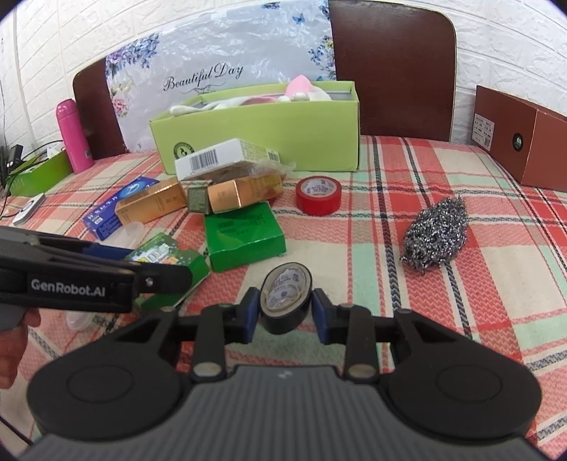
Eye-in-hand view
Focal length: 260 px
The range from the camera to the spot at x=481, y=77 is 0.318 m.
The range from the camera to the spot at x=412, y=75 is 0.340 m.
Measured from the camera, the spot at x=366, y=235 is 0.222 m away.
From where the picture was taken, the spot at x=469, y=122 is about 0.378 m away.
